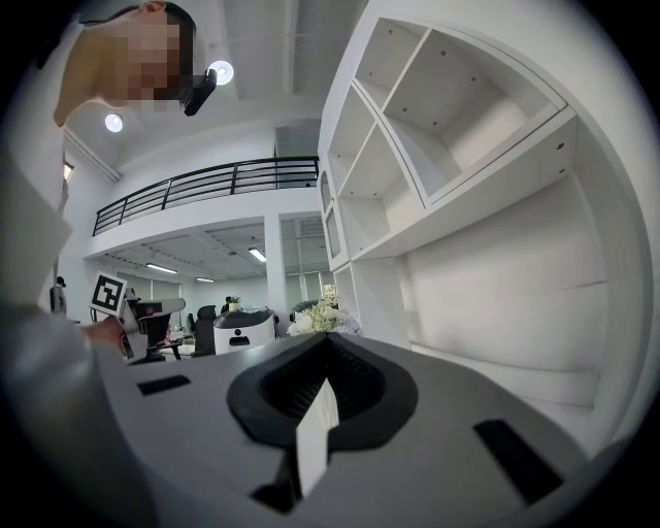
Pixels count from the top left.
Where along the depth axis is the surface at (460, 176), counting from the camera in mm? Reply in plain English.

In this image, the depth of the surface at (460, 176) is roughly 185 mm.

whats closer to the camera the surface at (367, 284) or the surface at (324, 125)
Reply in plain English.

From the camera's viewpoint, the closer of the surface at (367, 284) and the surface at (324, 125) is the surface at (367, 284).

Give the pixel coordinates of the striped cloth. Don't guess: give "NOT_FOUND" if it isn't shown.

NOT_FOUND

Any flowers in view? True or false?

true

